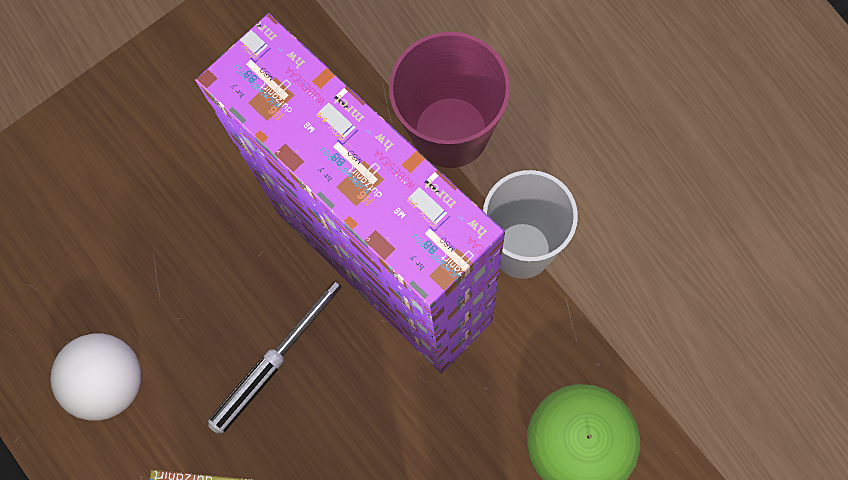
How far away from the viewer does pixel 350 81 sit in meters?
0.896

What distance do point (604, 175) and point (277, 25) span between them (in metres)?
0.358

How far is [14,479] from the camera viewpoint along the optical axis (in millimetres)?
1476

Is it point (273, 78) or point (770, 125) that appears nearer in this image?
point (273, 78)

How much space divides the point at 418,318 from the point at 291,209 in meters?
0.151

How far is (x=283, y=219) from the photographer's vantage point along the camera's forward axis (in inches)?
34.15

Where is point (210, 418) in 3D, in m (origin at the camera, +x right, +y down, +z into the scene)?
(-0.167, 0.139, 0.816)

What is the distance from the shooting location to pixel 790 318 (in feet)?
2.727

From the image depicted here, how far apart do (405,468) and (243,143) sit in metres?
0.300

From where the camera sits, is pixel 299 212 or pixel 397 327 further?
pixel 397 327

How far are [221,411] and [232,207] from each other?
0.171 m

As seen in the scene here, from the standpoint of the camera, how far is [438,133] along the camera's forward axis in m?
0.877

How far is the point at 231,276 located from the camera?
857mm

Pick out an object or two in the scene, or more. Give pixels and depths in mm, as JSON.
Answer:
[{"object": "cup", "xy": [449, 96], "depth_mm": 882}]

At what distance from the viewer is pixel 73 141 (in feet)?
2.927

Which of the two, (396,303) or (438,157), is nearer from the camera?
(396,303)

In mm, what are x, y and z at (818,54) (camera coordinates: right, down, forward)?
(335, -157, 887)

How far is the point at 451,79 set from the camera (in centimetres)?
85.7
